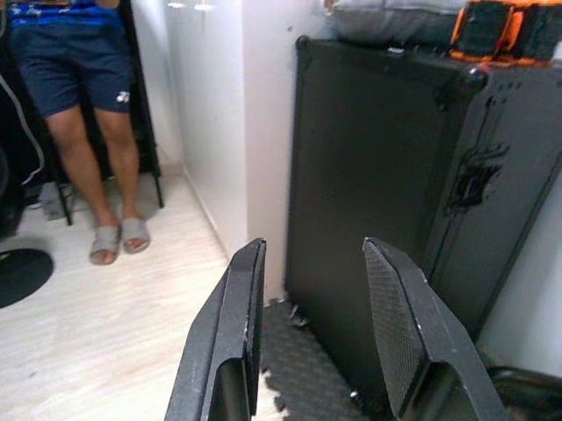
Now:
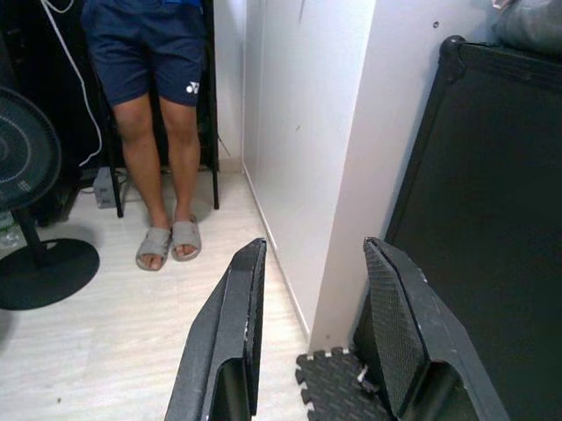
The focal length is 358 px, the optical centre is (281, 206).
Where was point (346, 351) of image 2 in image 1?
[281, 300]
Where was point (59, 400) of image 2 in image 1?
[32, 374]
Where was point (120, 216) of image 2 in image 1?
[70, 224]
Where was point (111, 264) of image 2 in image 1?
[65, 264]
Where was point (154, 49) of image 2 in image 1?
[82, 66]
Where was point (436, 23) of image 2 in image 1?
[289, 28]
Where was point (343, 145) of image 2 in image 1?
[243, 125]
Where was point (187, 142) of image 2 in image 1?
[124, 146]
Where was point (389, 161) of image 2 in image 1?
[280, 134]
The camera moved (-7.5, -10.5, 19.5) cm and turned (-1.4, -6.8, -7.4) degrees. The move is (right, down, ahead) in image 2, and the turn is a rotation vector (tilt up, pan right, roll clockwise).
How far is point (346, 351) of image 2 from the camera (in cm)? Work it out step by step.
Match in image 1: (281, 300)
Lens distortion: small
Without the rotation = (281, 300) rotated by (1.4, 6.8, 7.4) degrees = (312, 293)
Shift in y = 293 − 351 = -58 px
Pixels from centre = 293 − 206 = 87 px
Depth = (focal length × move down − pixels from centre × move ahead) ÷ shift = (358 × (-10.5) − 87 × 19.5) ÷ (-58) = (-3759 − 1696.5) ÷ (-58) = -5455.5 ÷ (-58) = 94.1 cm
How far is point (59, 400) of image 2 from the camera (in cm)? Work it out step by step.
Match in image 1: (32, 374)
Lens distortion: small
Without the rotation = (32, 374) rotated by (1.4, 6.8, 7.4) degrees = (76, 324)
Shift in y = 324 − 400 = -76 px
Pixels from centre = 324 − 206 = 118 px
Depth = (focal length × move down − pixels from centre × move ahead) ÷ shift = (358 × (-10.5) − 118 × 19.5) ÷ (-76) = (-3759 − 2301) ÷ (-76) = -6060 ÷ (-76) = 79.7 cm
